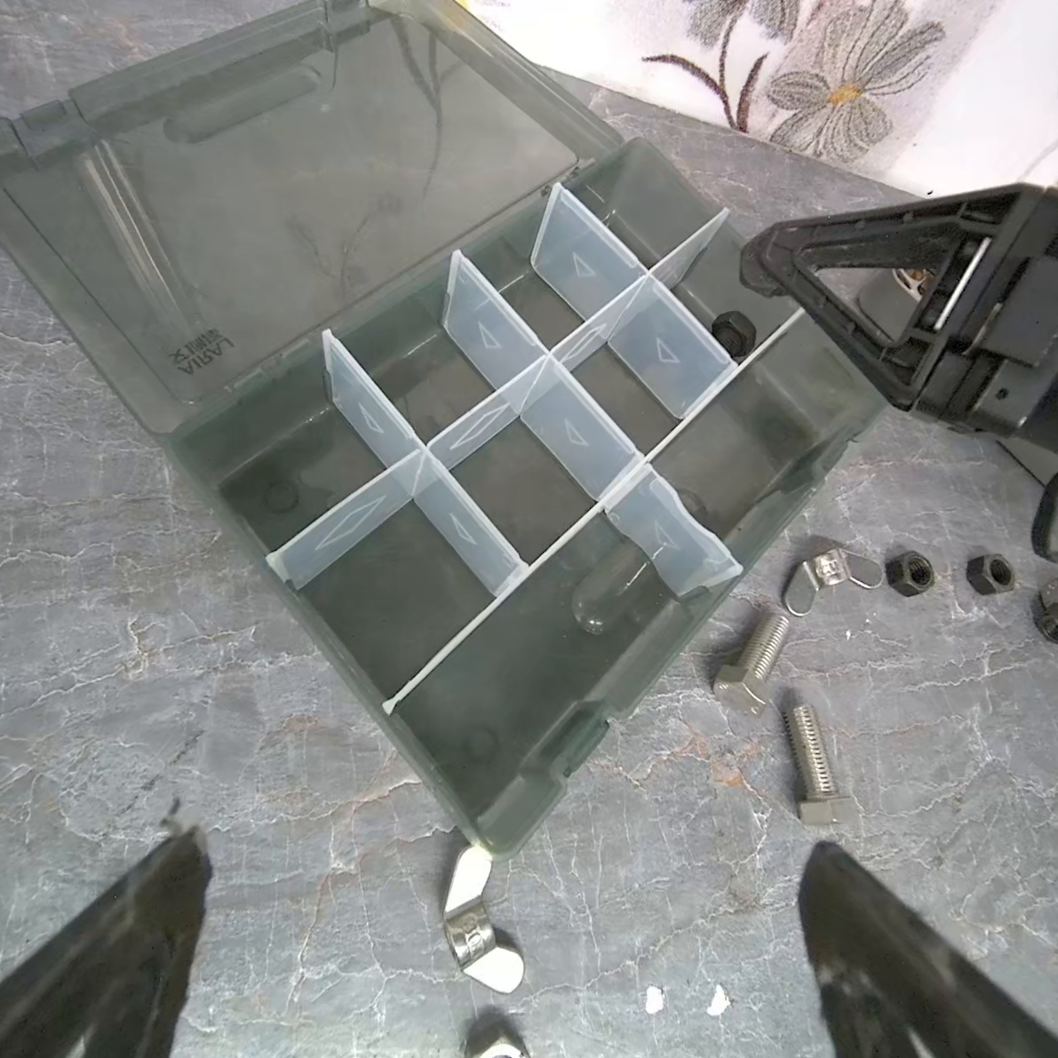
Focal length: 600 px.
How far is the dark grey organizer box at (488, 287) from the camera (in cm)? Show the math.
Actual size ~ 29.9 cm
Opposite edges: (215, 505), (659, 153)
Size in pixels = sqrt((659 - 215)**2 + (505 - 153)**2) = 567 px
Depth = focal length * actual size / size in pixels = 600 * 29.9 / 567 = 31.6 cm
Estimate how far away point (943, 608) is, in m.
0.34
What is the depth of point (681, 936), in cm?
26.0
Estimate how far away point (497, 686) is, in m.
0.27
